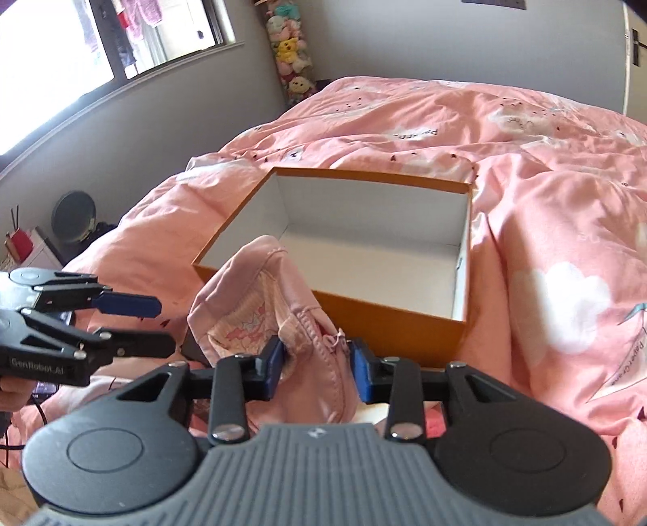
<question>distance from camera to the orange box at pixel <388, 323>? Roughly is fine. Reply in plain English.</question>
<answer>I'd estimate 26 centimetres.</answer>
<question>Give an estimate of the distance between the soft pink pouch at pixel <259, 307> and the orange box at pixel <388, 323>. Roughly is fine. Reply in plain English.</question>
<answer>My estimate is 15 centimetres.</answer>
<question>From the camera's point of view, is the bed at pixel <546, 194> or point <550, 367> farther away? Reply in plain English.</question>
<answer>I think the bed at pixel <546, 194>.</answer>
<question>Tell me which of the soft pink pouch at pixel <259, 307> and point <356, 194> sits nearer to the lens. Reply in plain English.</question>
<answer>Closer: the soft pink pouch at pixel <259, 307></answer>
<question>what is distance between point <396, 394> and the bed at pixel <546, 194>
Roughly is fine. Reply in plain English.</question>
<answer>Approximately 40 centimetres.</answer>
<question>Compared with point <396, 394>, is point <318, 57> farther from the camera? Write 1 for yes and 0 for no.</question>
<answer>1</answer>
